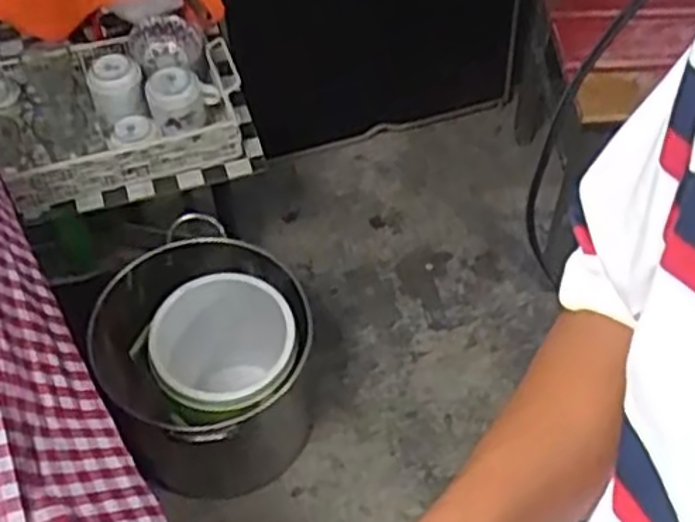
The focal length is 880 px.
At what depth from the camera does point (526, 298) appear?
68.70 inches

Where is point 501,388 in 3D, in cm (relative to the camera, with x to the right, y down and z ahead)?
(28.4, 23.5, 162.3)

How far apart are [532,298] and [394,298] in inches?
10.81

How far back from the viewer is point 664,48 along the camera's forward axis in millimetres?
1482

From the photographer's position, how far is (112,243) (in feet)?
5.449

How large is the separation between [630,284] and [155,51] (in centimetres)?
116.0

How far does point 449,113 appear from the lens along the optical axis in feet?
6.755

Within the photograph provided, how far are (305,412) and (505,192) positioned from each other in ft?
2.179

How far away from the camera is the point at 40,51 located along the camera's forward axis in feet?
4.677

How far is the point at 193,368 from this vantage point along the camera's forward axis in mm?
1465

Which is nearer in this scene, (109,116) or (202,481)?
(109,116)

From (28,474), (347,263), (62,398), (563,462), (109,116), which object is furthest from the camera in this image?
(347,263)

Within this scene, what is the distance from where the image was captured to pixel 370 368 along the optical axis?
165.0 centimetres

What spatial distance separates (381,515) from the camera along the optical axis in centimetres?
149.1

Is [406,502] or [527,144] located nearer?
[406,502]

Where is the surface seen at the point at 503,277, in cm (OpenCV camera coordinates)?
(31.7, 3.3, 177.3)

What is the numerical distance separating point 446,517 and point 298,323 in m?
1.055

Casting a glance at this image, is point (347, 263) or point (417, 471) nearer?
point (417, 471)

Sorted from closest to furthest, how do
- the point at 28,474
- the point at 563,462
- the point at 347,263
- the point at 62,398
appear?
the point at 563,462, the point at 28,474, the point at 62,398, the point at 347,263

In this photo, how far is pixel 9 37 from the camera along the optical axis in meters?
1.485

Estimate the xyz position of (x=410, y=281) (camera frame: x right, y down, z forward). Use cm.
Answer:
(12.8, 4.1, 176.7)

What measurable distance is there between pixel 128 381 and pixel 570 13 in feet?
3.258

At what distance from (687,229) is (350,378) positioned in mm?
1341
